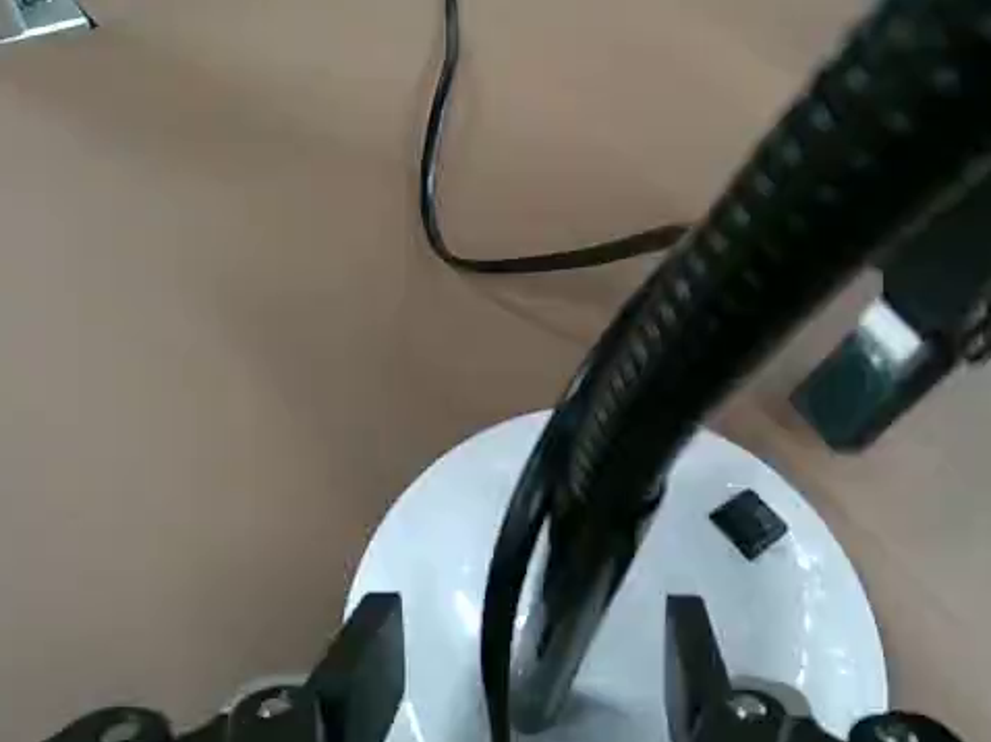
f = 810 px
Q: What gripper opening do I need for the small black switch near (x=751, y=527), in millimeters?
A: 16 millimeters
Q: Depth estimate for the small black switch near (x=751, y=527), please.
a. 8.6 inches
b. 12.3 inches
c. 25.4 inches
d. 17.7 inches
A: a. 8.6 inches
